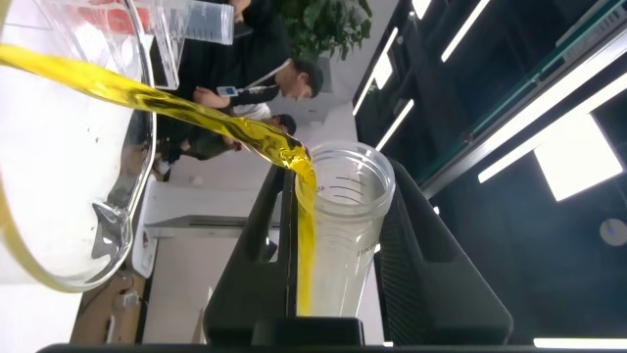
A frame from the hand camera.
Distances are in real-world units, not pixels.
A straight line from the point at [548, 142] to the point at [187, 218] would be 2.74 metres long.
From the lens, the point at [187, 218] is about 1.84 metres away.
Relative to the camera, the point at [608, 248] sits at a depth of 2.37 metres.
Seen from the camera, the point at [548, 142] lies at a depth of 2.51 metres.
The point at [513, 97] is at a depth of 2.68 metres.
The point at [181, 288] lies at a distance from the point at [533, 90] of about 3.42 metres.
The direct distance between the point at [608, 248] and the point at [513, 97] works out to 1.36 metres.
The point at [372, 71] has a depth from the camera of 4.16 metres.
